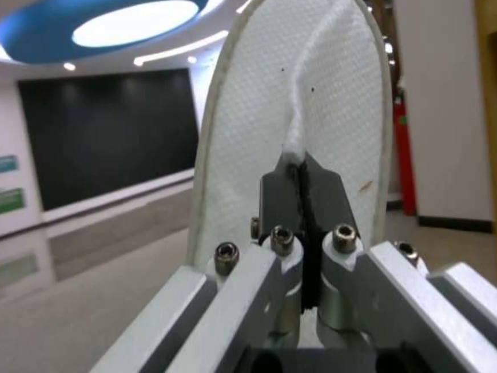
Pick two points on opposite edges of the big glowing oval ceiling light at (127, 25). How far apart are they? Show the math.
True span: about 229.5 cm
Endpoints: (73, 41), (196, 6)
Span in the image = sqrt((196 - 73)^2 + (41 - 6)^2) = 128 px
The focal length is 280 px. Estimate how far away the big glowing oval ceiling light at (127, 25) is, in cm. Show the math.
Distance = focal length * true span / span in the image = 280 * 229.5 / 128 = 502.0 cm
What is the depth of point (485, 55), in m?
0.768
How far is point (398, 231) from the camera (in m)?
1.600
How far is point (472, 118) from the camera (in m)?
1.345
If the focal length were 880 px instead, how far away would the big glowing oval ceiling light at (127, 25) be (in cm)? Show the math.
Distance = focal length * true span / span in the image = 880 * 229.5 / 128 = 1577.8 cm
